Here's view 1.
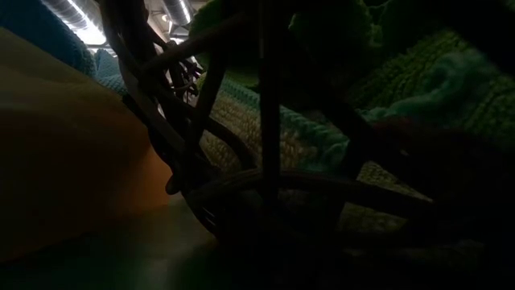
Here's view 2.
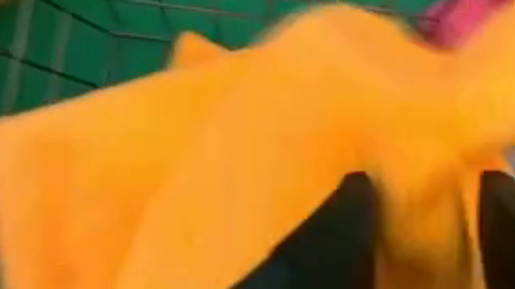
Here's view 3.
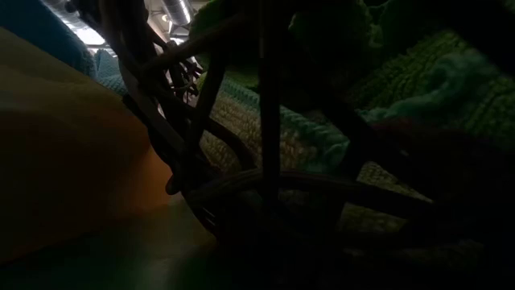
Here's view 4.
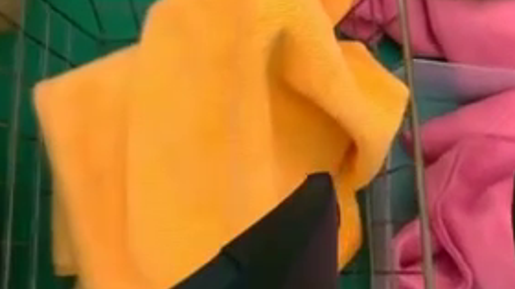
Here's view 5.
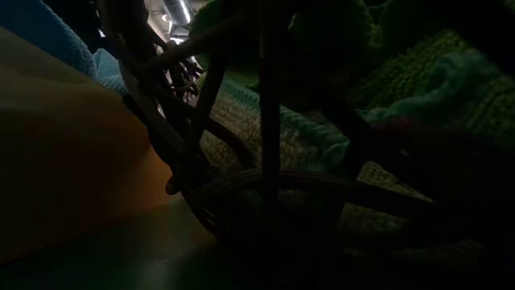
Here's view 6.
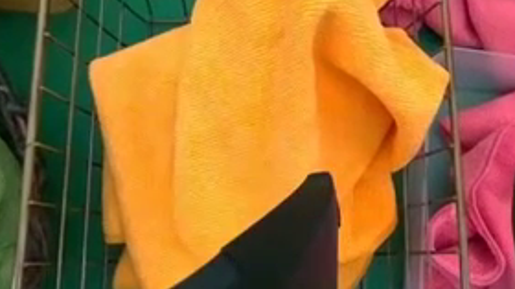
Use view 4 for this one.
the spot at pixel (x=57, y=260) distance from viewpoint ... 0.364 m
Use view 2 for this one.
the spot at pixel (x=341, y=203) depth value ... 0.090 m
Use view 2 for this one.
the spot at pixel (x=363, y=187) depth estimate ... 0.097 m
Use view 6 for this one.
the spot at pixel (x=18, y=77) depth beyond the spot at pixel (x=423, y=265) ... 0.091 m
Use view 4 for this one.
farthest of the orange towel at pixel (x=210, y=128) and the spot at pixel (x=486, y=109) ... the spot at pixel (x=486, y=109)
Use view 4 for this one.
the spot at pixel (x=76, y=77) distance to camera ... 0.348 m
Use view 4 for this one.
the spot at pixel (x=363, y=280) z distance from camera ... 0.414 m
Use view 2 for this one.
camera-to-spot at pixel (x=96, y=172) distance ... 0.226 m
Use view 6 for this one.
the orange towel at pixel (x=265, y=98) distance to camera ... 0.321 m
